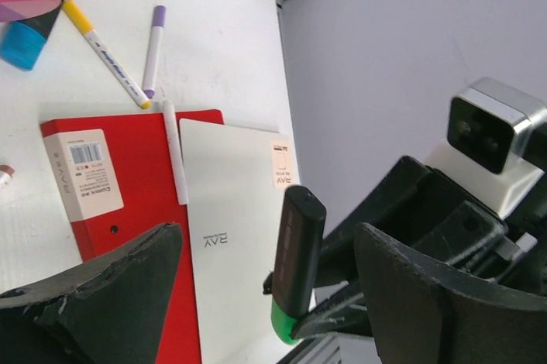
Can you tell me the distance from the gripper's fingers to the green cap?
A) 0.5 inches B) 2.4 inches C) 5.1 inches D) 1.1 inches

B

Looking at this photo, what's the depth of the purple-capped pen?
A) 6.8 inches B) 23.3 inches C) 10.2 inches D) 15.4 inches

D

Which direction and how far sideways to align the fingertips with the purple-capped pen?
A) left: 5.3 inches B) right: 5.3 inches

A

